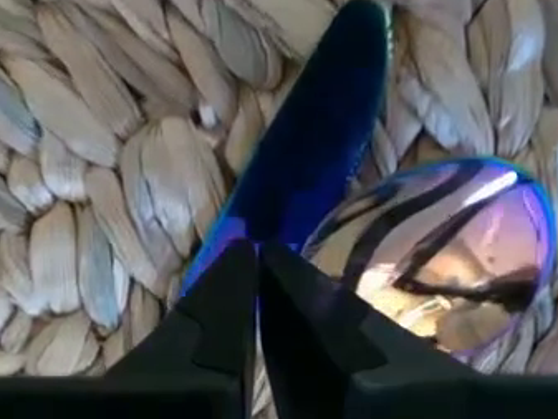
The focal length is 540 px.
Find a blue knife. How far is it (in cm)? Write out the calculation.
Pixel: (320, 136)
Opposite edges: (262, 137), (348, 185)
Size in the image = √((348 - 262)² + (185 - 137)²) = 98 px
Real size ≈ 2.0 cm
Depth = focal length × real size / size in the image = 540 × 2.0 / 98 = 11.0 cm
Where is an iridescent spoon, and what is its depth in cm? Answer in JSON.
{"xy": [452, 245], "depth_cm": 10.3}
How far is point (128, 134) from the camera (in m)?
0.120
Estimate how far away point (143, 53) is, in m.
0.114
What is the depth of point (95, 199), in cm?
12.5
